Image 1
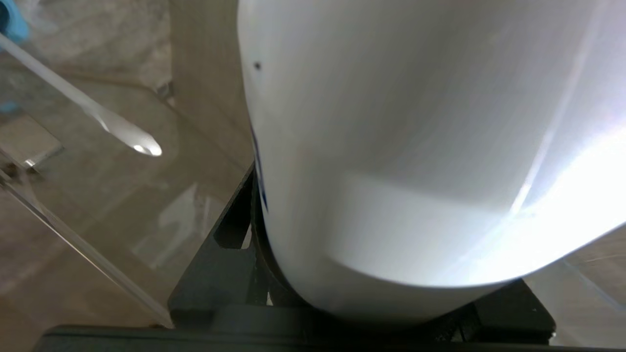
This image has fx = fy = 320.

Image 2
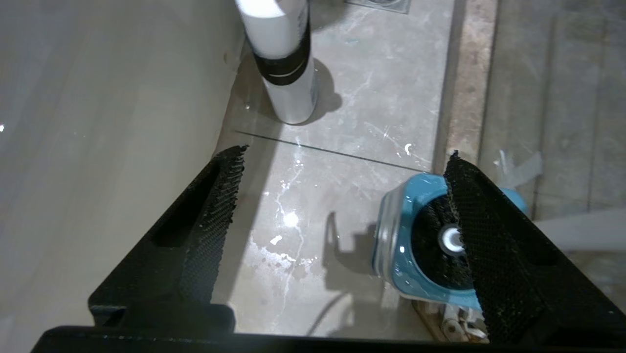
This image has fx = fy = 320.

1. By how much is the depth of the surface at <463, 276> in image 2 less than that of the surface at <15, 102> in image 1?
184 millimetres
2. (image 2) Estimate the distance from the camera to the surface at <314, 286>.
422 millimetres
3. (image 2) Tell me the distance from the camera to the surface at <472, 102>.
421 millimetres
